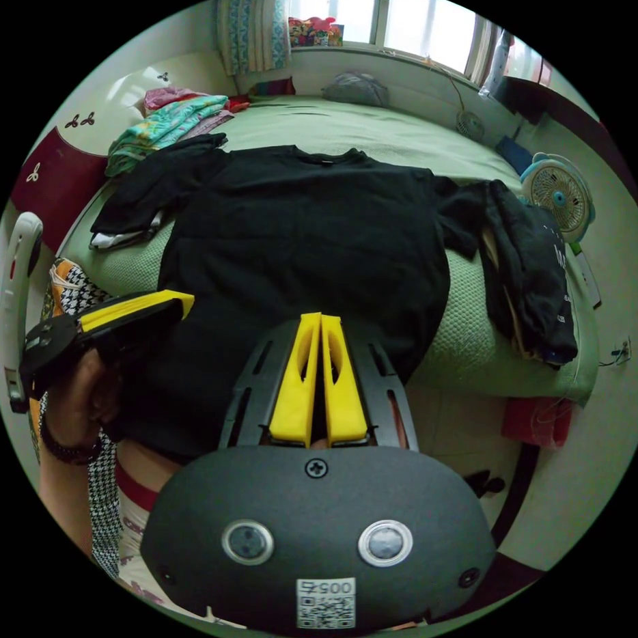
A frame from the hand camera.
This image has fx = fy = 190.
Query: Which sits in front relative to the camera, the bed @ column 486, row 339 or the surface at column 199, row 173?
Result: The bed @ column 486, row 339 is closest.
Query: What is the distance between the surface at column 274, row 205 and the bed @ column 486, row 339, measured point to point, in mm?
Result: roughly 414 mm
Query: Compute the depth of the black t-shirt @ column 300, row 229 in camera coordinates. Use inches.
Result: Approximately 10.9 in.
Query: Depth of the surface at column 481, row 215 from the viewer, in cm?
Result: Close to 25.5 cm.
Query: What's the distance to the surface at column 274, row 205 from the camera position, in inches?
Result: Looks like 11.8 in.
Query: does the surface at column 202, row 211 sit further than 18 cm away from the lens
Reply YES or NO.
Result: YES.
